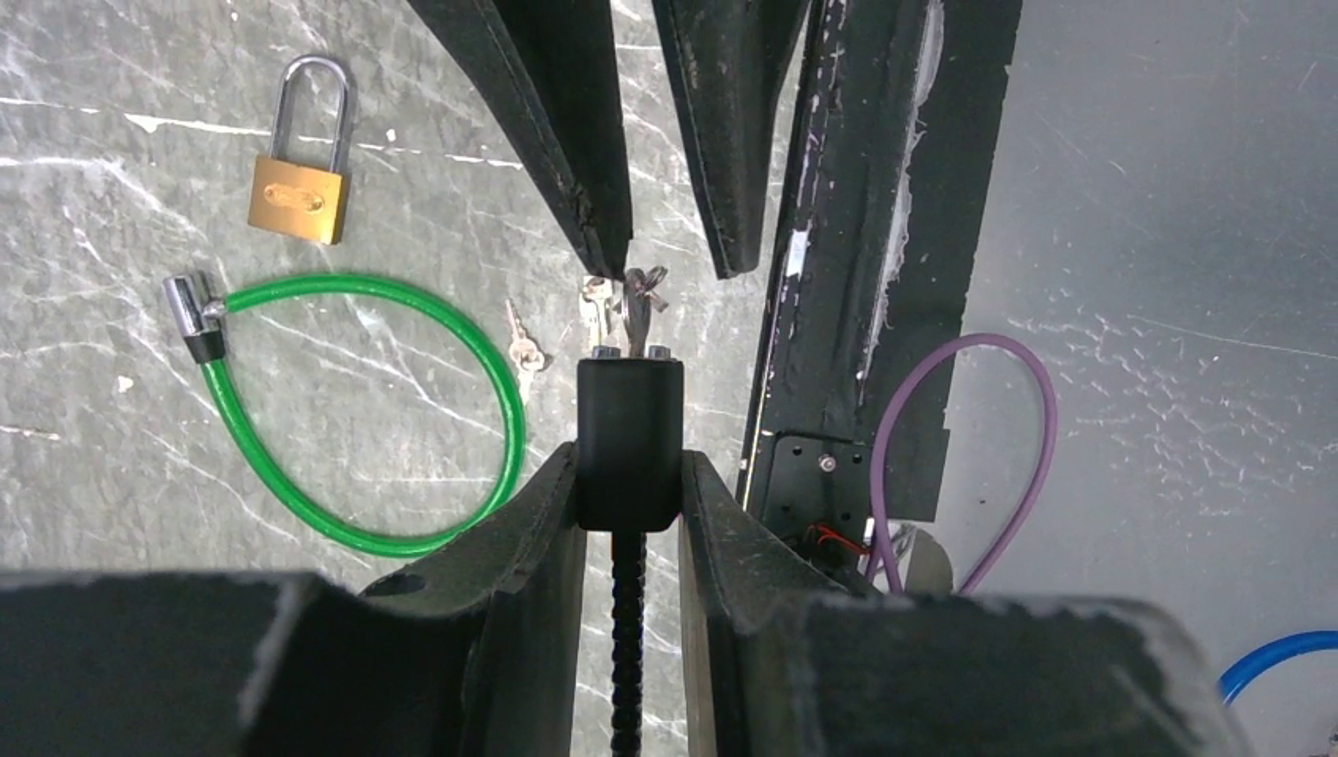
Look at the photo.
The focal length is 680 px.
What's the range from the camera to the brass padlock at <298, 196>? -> 43.2cm, roughly.
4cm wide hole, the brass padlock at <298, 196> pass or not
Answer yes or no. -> No.
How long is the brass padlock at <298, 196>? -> 11.5cm end to end.
